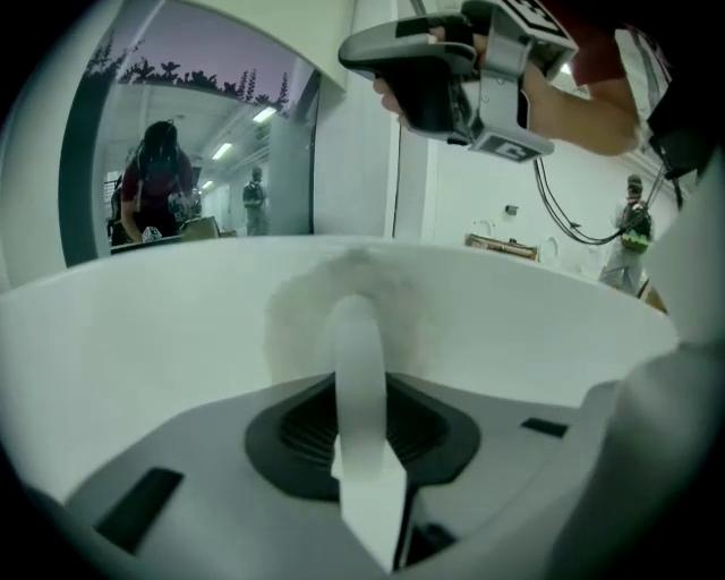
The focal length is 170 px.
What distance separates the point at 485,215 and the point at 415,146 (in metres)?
1.67

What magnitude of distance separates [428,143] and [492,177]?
160.8 cm

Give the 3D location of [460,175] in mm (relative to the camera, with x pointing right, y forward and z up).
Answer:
(1432, 1993, 1672)

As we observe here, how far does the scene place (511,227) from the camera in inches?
76.03

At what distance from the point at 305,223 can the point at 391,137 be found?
20.29 inches

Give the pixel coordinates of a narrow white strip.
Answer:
(359, 364)

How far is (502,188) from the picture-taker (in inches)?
71.42

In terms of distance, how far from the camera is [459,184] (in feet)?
6.69

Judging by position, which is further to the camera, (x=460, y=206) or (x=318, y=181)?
(x=460, y=206)

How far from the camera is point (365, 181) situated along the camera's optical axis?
22.95 inches

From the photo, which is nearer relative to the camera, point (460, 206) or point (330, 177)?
point (330, 177)

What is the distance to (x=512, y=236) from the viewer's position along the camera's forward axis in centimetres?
196.0

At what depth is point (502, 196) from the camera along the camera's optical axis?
1854mm

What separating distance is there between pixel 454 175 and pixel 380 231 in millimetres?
2392

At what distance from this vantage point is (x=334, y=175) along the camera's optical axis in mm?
619

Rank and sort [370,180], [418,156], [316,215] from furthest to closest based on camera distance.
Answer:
[418,156] > [316,215] > [370,180]

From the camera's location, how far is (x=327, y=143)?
0.58m

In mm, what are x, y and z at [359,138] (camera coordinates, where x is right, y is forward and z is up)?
(-7, 528, 582)
